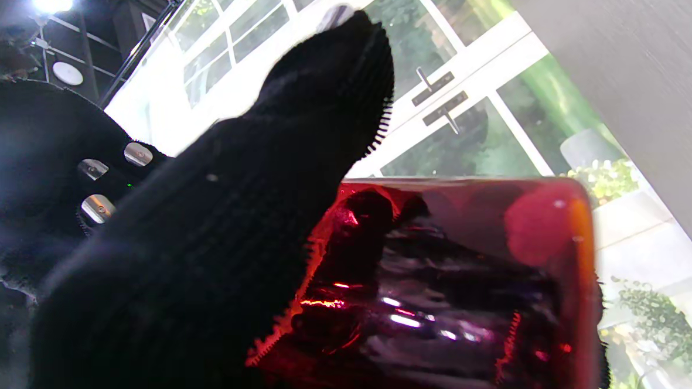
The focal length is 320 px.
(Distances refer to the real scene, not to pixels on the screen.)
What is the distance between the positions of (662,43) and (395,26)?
0.408 meters

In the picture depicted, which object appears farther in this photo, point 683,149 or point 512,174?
point 512,174

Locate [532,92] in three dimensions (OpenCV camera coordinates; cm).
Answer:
(26.0, -14.2, 45.2)

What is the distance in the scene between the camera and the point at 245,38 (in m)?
0.784

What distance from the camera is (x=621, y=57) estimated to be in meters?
0.294

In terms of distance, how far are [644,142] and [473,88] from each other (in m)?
0.225

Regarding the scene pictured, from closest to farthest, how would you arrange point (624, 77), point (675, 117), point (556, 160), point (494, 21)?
point (675, 117)
point (624, 77)
point (556, 160)
point (494, 21)

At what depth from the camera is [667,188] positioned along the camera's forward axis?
33.5 centimetres

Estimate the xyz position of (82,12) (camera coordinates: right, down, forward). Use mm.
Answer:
(-2542, -1762, 3124)

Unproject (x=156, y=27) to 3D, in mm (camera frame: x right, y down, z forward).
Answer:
(-589, -518, 1012)

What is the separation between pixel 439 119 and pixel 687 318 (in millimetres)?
384

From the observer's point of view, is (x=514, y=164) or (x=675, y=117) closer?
(x=675, y=117)

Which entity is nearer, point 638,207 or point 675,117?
point 675,117

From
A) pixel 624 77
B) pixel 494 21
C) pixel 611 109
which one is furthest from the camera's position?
pixel 494 21

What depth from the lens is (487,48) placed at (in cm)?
48.7

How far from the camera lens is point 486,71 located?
485 mm

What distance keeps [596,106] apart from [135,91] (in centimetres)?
117.9

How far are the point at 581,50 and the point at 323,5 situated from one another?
49.5 centimetres

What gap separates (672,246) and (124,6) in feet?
15.259

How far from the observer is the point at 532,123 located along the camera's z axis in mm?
448

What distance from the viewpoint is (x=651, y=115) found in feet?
0.971

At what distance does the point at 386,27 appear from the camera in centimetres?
58.1

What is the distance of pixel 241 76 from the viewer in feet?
2.499
